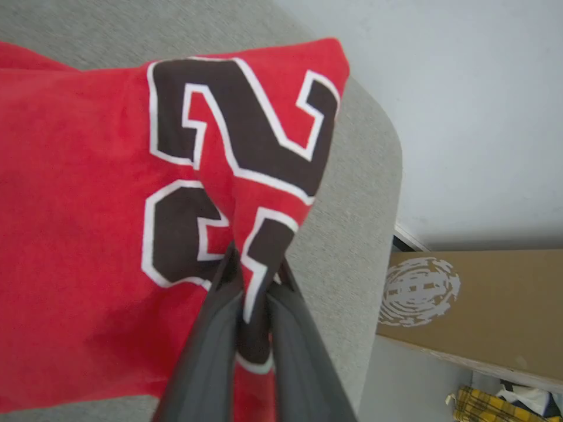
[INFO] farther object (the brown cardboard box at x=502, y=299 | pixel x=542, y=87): The brown cardboard box at x=502, y=299.
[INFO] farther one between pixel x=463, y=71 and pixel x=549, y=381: Pixel x=549, y=381.
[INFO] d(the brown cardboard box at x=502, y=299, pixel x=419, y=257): 8.0 inches.
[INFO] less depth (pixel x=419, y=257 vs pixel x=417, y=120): Pixel x=417, y=120.
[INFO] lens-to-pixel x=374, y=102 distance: 14.8 inches.
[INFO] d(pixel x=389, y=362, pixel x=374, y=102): 30.4 inches.
